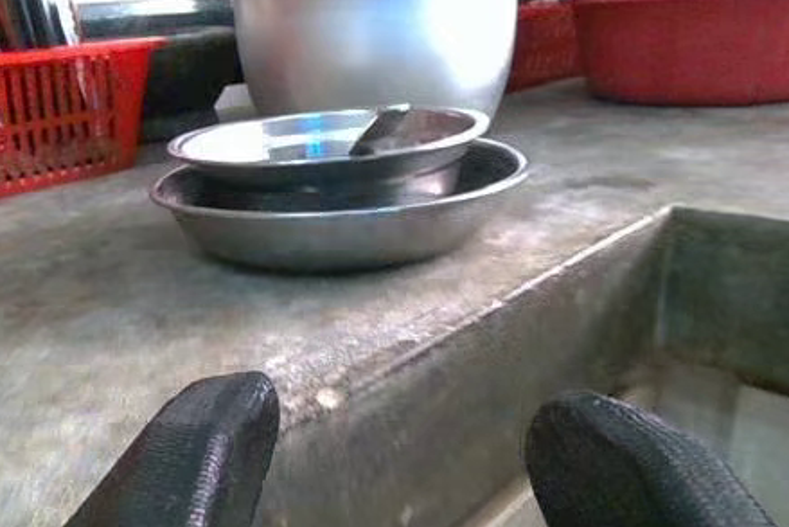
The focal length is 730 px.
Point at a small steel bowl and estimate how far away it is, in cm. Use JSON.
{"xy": [290, 146], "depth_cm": 37.4}
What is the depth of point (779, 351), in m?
0.324
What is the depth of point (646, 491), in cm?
7.2
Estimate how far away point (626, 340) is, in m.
0.336
